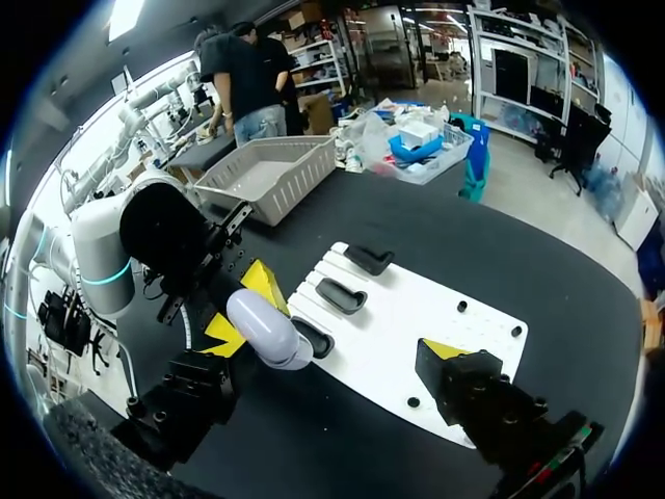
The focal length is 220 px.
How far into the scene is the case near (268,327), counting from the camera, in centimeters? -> 10.6 cm
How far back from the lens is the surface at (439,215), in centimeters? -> 33.0 cm
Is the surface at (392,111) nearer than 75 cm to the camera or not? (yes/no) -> No
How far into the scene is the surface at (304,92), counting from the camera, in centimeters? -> 311.8 cm
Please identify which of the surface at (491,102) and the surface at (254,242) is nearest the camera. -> The surface at (254,242)
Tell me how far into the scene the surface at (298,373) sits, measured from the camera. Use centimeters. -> 23.4 cm
